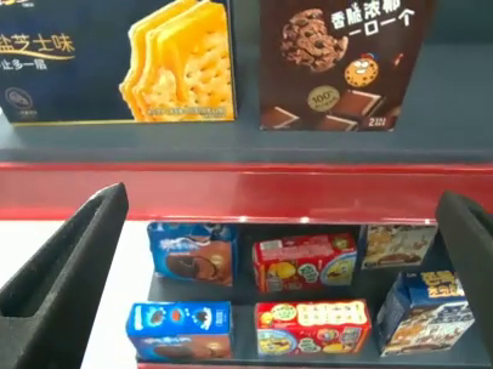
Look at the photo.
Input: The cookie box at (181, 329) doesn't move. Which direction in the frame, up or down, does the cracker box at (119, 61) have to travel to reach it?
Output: down
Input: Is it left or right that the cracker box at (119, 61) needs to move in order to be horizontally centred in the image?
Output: right
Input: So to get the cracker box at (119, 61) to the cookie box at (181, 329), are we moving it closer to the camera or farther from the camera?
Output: farther
